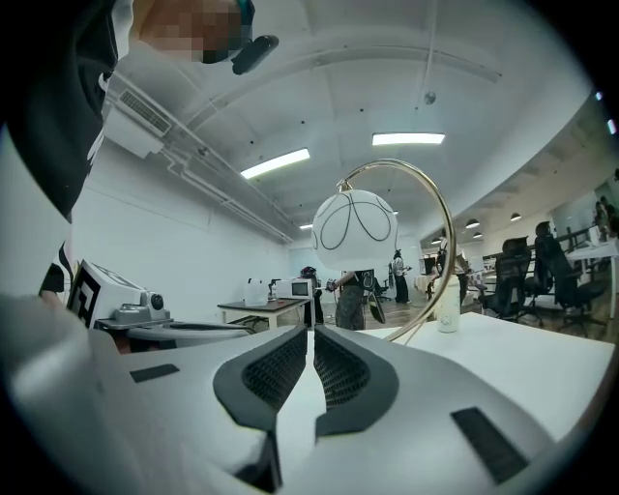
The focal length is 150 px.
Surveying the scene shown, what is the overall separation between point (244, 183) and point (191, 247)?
2009 millimetres

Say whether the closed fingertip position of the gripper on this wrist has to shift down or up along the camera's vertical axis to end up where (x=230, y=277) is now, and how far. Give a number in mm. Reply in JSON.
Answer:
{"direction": "down", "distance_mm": 608}

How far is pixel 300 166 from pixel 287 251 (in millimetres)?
3444

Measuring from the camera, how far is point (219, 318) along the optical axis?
104.63 inches

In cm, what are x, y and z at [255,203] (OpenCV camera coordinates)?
(-158.0, -135.5, 402.6)

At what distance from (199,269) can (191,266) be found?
196 millimetres

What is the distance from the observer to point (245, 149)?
2436 mm

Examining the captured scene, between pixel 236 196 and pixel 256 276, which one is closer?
pixel 236 196

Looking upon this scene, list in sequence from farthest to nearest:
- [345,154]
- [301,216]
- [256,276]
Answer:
[301,216], [256,276], [345,154]

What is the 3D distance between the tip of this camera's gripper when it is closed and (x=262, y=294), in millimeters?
1550

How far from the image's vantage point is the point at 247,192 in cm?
367.5

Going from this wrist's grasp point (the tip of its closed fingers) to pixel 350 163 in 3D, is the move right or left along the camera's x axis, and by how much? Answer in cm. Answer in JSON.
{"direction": "right", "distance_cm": 98.4}

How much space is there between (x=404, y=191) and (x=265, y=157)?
14.409ft

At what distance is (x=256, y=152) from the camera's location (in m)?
2.56

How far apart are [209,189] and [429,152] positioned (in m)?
4.88

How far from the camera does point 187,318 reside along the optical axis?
6.588 ft

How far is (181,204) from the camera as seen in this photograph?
2.14 meters

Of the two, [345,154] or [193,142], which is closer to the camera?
[193,142]

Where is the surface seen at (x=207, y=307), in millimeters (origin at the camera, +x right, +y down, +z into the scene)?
(-2037, 1152, 2459)

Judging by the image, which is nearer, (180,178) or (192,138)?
(192,138)

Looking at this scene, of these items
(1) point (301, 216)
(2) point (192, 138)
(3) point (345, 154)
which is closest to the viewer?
(2) point (192, 138)

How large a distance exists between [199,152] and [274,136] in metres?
1.36

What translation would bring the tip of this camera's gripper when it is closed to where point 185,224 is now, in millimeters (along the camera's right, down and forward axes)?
(-2307, -521, 2115)

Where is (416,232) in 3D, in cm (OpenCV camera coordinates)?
(397.0, -65.4, 477.4)

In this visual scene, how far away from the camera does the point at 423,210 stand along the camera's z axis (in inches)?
166.32

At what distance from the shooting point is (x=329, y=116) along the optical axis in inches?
77.04

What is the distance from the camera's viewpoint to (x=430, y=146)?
2322mm
